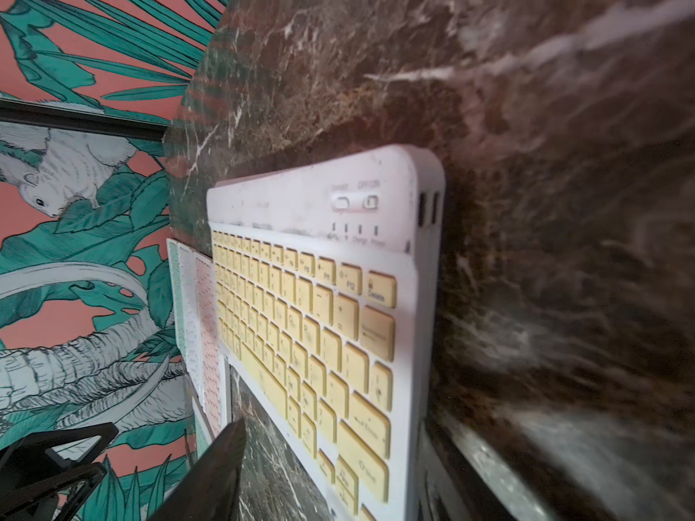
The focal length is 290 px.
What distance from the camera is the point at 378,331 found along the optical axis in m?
0.100

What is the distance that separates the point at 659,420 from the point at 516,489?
0.042 m

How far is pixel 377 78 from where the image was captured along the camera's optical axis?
119 millimetres

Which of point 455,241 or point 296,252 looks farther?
point 296,252

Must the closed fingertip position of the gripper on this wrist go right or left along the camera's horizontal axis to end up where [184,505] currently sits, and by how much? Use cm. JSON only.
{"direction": "left", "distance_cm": 2.8}

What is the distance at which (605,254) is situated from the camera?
0.069m

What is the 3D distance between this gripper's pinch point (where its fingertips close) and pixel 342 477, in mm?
48

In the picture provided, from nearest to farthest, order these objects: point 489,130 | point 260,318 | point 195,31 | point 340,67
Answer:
point 489,130, point 340,67, point 260,318, point 195,31

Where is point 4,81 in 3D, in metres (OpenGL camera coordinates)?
(-0.556, 0.270, -0.440)

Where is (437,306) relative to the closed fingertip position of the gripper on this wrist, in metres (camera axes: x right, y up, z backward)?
(0.037, 0.038, -0.010)

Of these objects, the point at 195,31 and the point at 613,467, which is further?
the point at 195,31

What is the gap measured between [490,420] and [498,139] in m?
0.077

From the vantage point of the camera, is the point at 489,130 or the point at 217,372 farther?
the point at 217,372

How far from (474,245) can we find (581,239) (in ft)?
0.084

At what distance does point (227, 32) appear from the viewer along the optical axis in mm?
248

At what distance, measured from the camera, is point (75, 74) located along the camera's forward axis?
42.2cm

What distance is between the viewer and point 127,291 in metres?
0.650

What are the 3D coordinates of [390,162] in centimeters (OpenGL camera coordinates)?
(1.3, 2.7, -8.9)

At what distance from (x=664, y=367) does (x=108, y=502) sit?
1029mm

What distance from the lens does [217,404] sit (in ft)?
1.215

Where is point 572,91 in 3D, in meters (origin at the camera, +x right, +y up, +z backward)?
(0.052, 0.036, -0.072)

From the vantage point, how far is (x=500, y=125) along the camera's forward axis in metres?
0.085

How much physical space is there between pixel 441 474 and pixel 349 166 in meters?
0.090

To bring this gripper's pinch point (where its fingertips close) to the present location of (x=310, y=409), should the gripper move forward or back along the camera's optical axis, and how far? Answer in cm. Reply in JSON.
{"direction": "forward", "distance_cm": 5.2}

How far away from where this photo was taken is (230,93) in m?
0.256

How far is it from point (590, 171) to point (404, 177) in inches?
1.65

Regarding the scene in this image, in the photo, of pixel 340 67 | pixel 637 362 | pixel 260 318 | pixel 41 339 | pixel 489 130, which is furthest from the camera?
pixel 41 339
